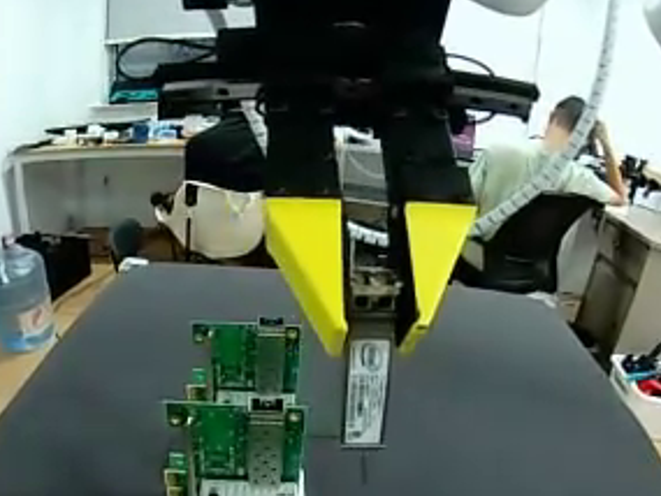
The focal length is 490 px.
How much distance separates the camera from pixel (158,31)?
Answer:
about 287.4 cm
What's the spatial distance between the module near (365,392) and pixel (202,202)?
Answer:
about 183.2 cm
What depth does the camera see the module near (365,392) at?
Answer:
about 13.1 cm
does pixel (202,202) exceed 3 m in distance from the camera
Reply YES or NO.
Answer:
NO
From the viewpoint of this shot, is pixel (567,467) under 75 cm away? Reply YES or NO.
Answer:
YES
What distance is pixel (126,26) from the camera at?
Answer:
about 286.5 cm
